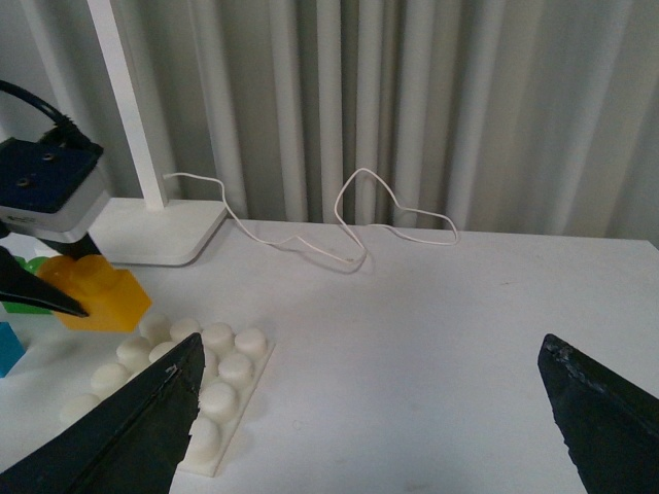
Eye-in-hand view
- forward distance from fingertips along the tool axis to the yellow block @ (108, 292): 14.7 centimetres
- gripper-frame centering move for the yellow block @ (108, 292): left 15.7 centimetres and down 9.1 centimetres
